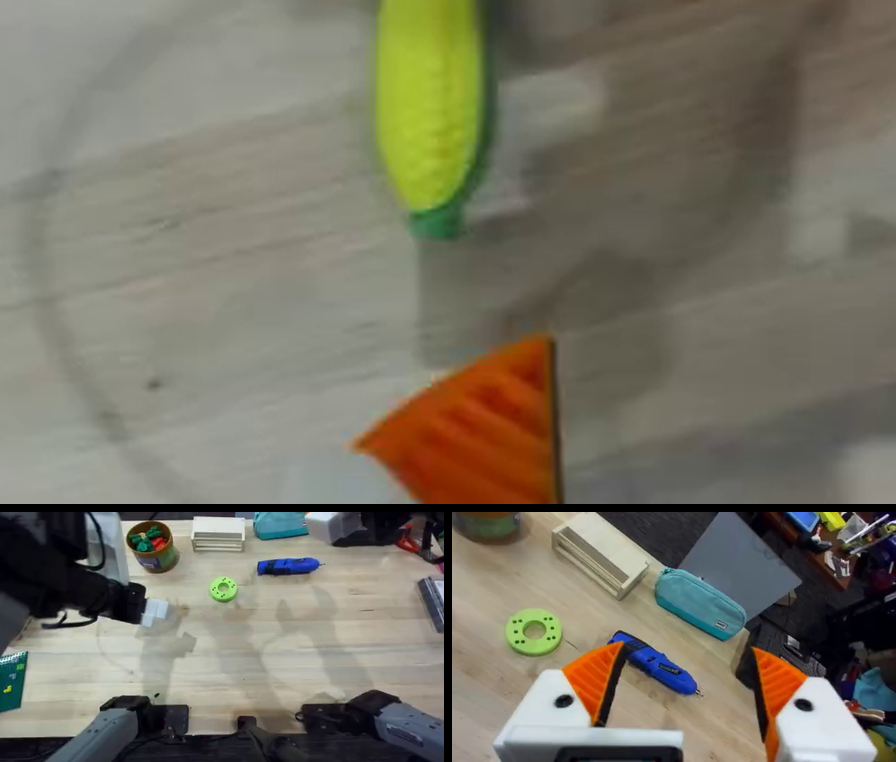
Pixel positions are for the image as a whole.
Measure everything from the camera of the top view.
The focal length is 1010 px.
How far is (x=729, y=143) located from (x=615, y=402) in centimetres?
9.3

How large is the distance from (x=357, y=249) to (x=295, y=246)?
0.020 metres

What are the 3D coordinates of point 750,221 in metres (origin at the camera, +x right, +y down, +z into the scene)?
(0.098, -0.010, 0.322)

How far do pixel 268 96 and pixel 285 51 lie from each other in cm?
1.5

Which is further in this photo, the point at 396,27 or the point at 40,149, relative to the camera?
the point at 40,149

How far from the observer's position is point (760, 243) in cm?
32.3

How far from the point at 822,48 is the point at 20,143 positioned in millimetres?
254

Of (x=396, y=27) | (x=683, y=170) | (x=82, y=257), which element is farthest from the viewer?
(x=82, y=257)

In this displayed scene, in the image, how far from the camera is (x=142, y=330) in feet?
1.142

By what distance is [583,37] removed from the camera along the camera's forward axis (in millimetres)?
319

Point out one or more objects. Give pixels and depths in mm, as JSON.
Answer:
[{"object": "yellow vegetable", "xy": [430, 65], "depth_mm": 294}]

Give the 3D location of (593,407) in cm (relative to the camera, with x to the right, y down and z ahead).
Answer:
(5.0, 5.3, 33.7)

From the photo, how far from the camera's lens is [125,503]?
14.16 inches

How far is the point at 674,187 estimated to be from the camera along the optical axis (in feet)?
1.059

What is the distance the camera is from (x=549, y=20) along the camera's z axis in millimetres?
320

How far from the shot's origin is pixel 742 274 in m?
0.325

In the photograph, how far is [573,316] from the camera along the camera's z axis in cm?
33.3

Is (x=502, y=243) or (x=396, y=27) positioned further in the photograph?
(x=502, y=243)
